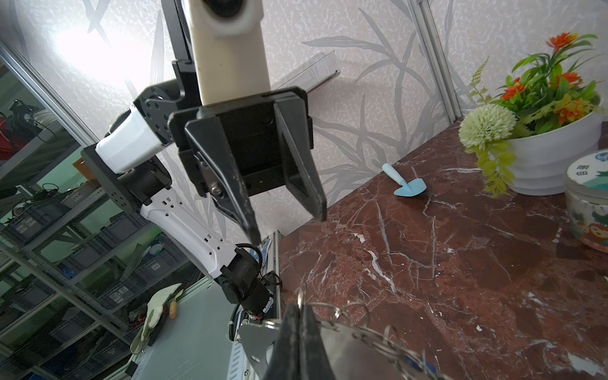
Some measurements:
what correction lines the end effector up with the potted plant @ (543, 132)? horizontal and vertical
Answer in inches.

Jog 13.7 inches to the right and 0.9 inches up.

How far in the gripper's pointing direction does the potted plant lie beyond the fingertips (inches)?

Roughly 9.2 inches.

